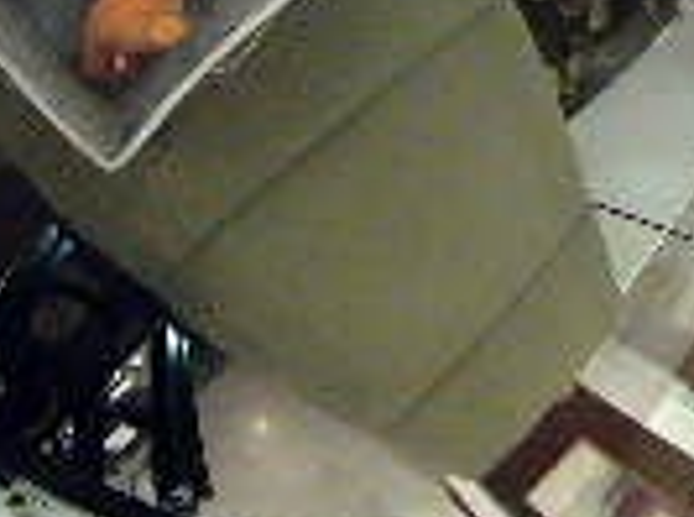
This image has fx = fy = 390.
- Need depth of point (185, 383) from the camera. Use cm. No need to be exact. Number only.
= 58
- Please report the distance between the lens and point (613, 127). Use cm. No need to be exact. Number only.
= 308
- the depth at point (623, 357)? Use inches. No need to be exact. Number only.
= 73
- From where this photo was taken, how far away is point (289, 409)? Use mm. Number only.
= 1325
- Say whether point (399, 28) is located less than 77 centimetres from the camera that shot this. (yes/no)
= yes
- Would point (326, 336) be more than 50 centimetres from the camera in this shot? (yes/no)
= yes
